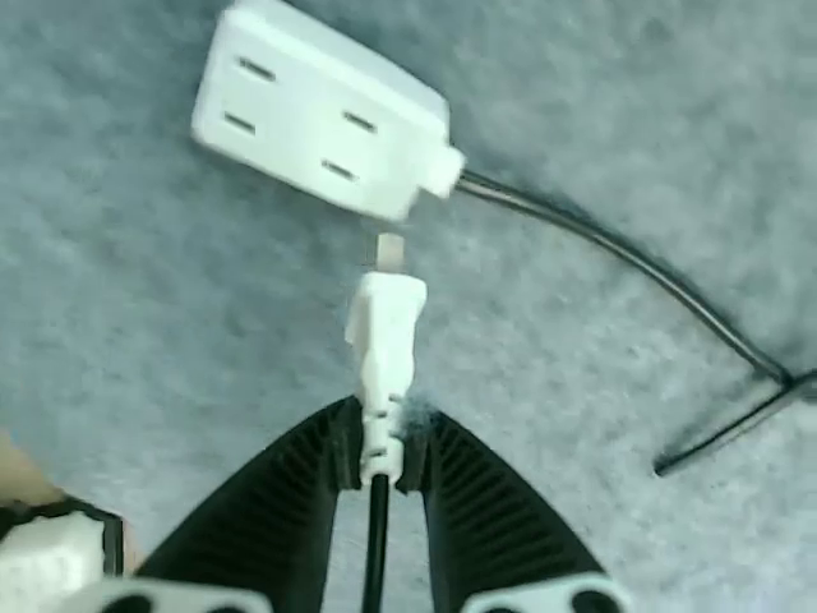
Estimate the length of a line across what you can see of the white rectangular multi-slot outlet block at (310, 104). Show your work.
Physical span ≈ 5.8 cm
Endpoints: (206, 57), (460, 172)
Span in the image = √((460 - 206)² + (172 - 57)²) = 279 px
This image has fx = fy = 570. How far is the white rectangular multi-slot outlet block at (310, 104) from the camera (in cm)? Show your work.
Distance from the camera = focal length × physical span / span in the image = 570 × 5.8 / 279 = 11.8 cm
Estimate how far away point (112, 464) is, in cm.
18.8
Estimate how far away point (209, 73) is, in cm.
11.8
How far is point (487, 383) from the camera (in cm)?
17.5
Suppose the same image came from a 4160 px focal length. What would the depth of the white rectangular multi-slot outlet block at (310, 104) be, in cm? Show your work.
Distance from the camera = focal length × physical span / span in the image = 4160 × 5.8 / 279 = 86.5 cm
